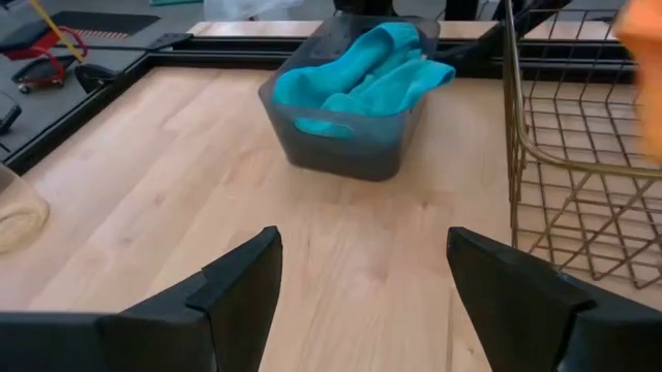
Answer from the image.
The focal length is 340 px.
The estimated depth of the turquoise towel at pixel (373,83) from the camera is 31.6 cm.
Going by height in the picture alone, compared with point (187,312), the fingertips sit higher.
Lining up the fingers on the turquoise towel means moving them 2.7 cm to the right and 4.2 cm up.
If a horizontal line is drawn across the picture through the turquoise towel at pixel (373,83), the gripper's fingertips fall below it.
